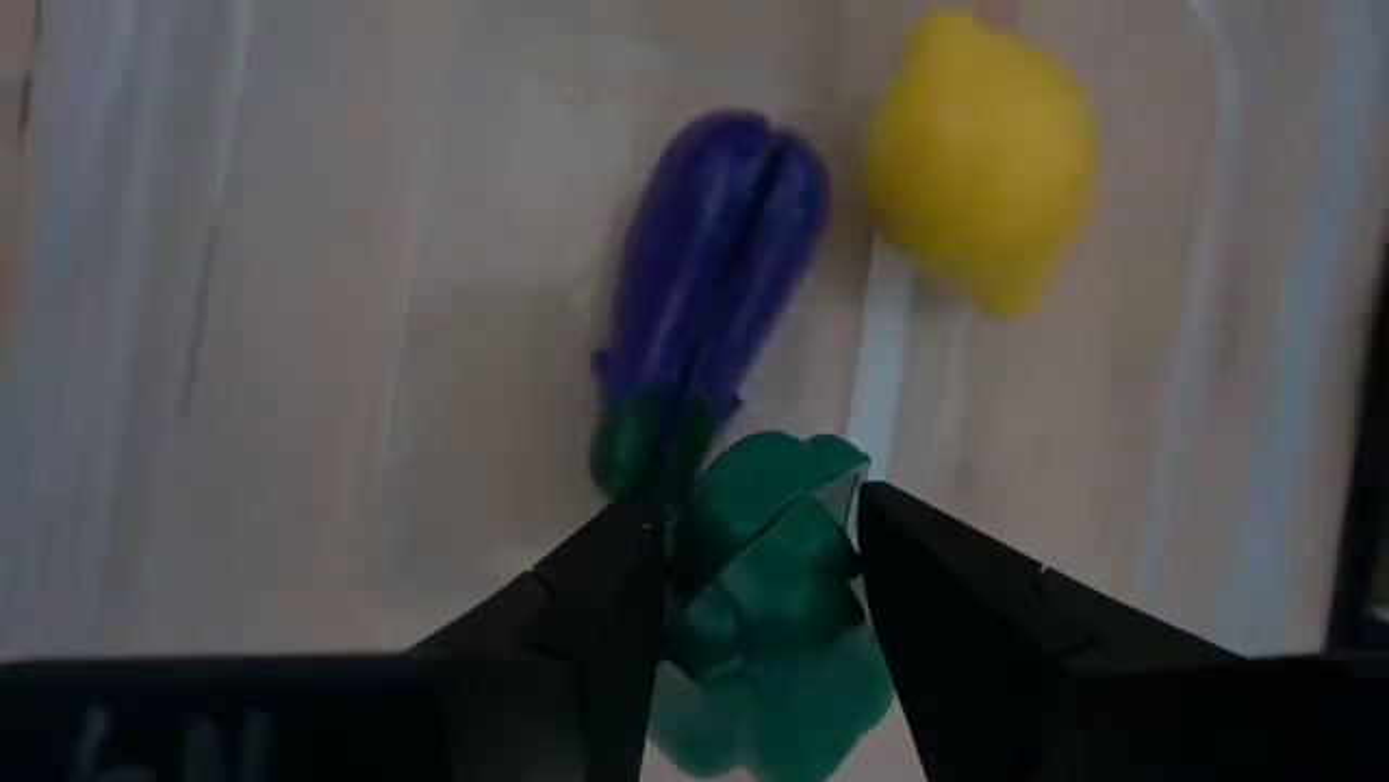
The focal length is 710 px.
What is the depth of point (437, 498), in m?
0.142
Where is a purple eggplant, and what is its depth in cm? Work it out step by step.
Location: (706, 283)
Endpoints: (600, 487), (772, 129)
Apparent span = sqrt((772 - 600)^2 + (487 - 129)^2) = 397 px
True span ≈ 7.0 cm
Depth = focal length * true span / apparent span = 710 * 7.0 / 397 = 12.5 cm
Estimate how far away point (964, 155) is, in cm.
12.7
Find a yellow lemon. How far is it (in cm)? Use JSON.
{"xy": [979, 150], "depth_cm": 12.7}
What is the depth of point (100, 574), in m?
0.125
